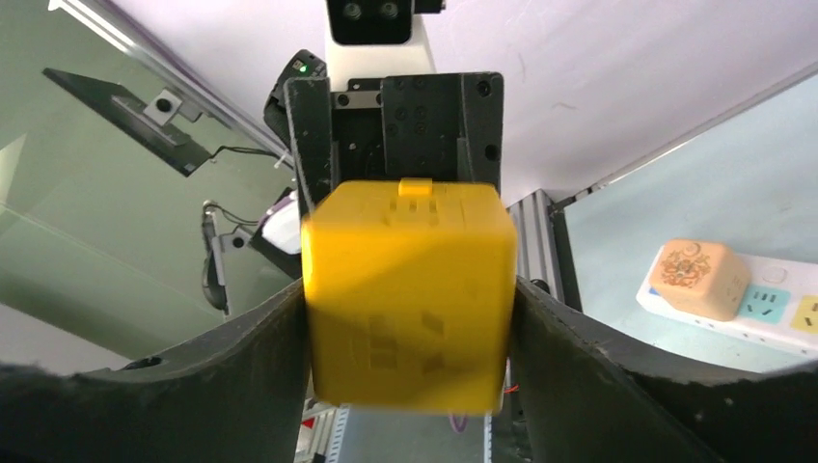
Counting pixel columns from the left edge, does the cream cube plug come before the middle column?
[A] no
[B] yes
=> A
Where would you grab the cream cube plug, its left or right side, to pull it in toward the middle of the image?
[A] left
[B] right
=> A
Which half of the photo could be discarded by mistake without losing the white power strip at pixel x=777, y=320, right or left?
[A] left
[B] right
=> A
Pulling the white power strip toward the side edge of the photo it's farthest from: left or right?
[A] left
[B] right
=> A
